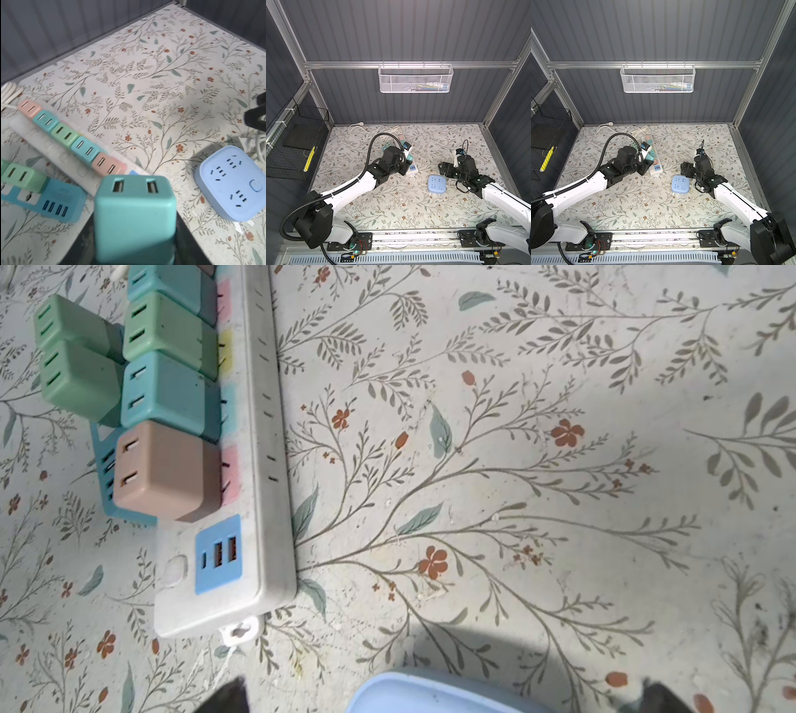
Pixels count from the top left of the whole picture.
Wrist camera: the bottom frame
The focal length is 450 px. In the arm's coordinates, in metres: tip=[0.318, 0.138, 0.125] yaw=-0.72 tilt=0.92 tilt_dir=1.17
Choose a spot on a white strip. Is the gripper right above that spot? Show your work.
White strip: at (257, 395)
Spot straight below the gripper: (542, 675)
Gap right in the picture ≈ -0.157 m
Gap up in the picture ≈ 0.148 m
Picture right, in the arm's axes = (cos(yaw), sin(yaw)) = (cos(-0.72), sin(-0.72)) = (0.752, -0.659)
Picture up, in the arm's axes = (-sin(yaw), cos(yaw)) = (0.659, 0.752)
Move = gap right × picture right + gap up × picture up = -0.157 × (0.752, -0.659) + 0.148 × (0.659, 0.752) = (-0.021, 0.215) m
New position = tip + move = (0.318, 0.138) + (-0.021, 0.215) = (0.297, 0.353) m
Distance to move = √((-0.021)² + 0.215²) = 0.216 m
Lined up (within 0.02 m)? 0.216 ≥ 0.02, so no
